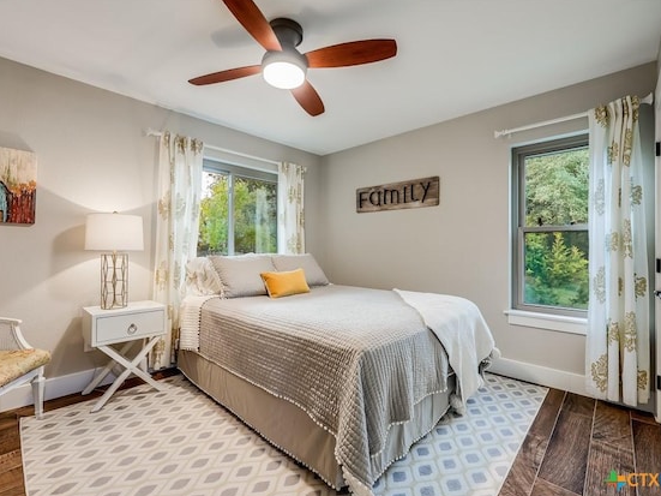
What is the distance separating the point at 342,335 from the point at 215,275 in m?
1.59

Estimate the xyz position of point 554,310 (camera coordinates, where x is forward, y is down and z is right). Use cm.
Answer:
(275, 53, 191)

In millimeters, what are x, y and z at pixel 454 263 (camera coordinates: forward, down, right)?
(3219, 159, 1235)

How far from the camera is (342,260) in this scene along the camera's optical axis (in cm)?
429

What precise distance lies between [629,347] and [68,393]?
4094 millimetres

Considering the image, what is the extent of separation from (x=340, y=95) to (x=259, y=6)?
3.69 feet

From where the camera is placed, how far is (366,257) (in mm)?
4004

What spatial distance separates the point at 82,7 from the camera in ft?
5.75

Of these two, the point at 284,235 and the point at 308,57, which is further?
the point at 284,235

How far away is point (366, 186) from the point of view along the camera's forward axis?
4.00m

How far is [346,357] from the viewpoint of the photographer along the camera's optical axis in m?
1.44

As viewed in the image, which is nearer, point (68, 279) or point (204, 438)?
point (204, 438)

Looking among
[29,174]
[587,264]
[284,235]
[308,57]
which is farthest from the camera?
[284,235]

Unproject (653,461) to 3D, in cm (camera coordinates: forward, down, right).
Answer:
(173, 114, 172)

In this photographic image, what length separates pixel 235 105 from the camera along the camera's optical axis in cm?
293

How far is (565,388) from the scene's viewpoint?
2574 millimetres

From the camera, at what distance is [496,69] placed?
94.2 inches

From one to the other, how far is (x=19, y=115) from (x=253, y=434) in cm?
274

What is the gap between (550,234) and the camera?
2.82 metres

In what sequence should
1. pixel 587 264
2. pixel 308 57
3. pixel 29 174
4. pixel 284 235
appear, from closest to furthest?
pixel 308 57 < pixel 29 174 < pixel 587 264 < pixel 284 235

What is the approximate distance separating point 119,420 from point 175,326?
0.93 m

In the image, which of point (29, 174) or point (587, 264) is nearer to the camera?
point (29, 174)

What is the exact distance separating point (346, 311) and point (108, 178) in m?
2.29
